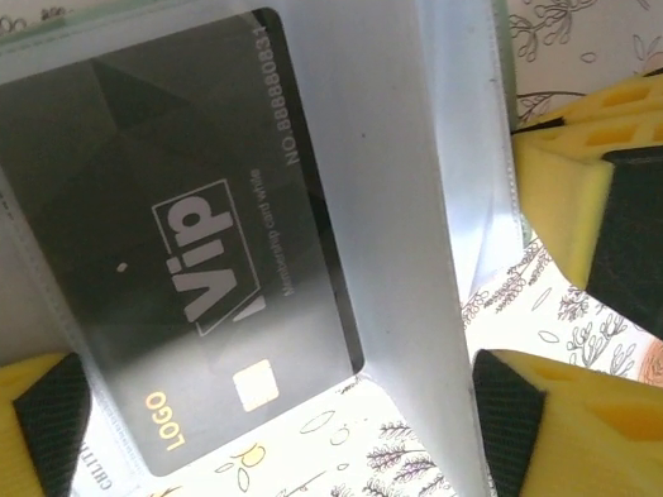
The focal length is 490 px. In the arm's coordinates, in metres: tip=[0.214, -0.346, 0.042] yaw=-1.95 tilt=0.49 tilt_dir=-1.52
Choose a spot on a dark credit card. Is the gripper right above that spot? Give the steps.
Dark credit card: pixel (176, 257)
Spot straight below the gripper: (245, 335)
Offset right in the picture ≈ -0.014 m
Offset up in the picture ≈ 0.021 m
Picture right, in the arm's axes = (cos(yaw), sin(yaw)) = (cos(-1.95), sin(-1.95)) = (-0.370, -0.929)
Picture up, in the arm's axes = (-sin(yaw), cos(yaw)) = (0.929, -0.370)
Move = offset right * picture right + offset up * picture up = -0.014 * (-0.370, -0.929) + 0.021 * (0.929, -0.370) = (0.025, 0.005) m
Goal = tip + move = (0.214, -0.346) + (0.025, 0.005) = (0.239, -0.341) m
Distance to move = sqrt(0.025^2 + 0.005^2) = 0.025 m
Lined up (within 0.02 m)? 0.025 >= 0.02, so no
